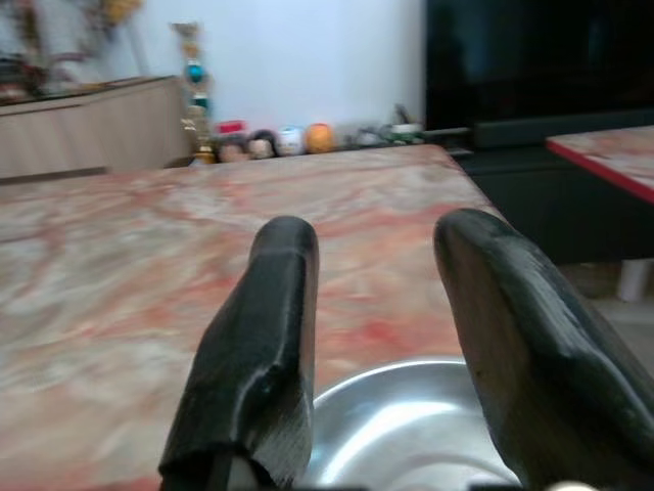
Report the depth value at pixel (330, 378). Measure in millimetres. 291 mm
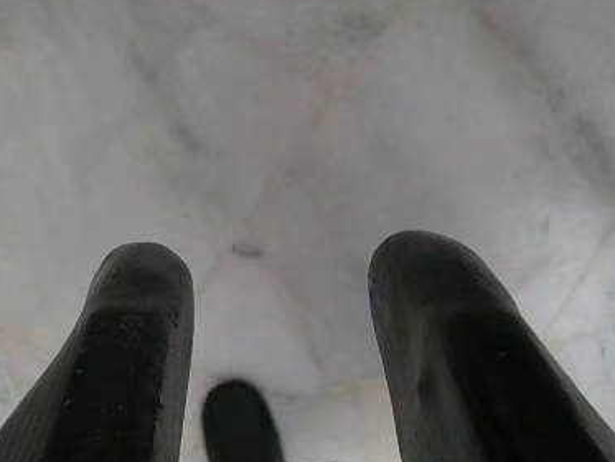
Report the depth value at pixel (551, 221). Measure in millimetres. 703 mm
